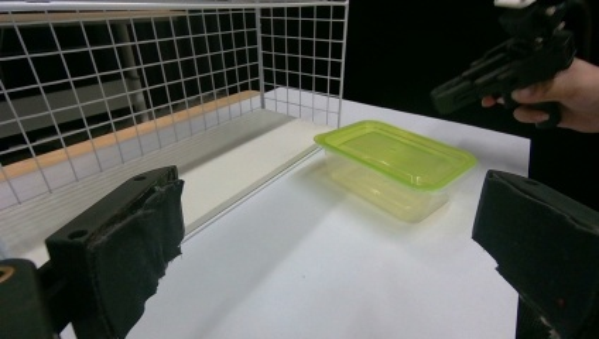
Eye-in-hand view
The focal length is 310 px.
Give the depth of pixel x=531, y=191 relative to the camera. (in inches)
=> 3.0 in.
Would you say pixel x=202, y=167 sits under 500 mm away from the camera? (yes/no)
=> Yes.
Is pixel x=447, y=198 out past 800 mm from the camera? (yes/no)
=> No.
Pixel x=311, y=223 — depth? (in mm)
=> 302 mm.
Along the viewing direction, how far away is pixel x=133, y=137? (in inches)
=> 17.4 in.
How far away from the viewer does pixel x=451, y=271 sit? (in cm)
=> 25.0 cm.
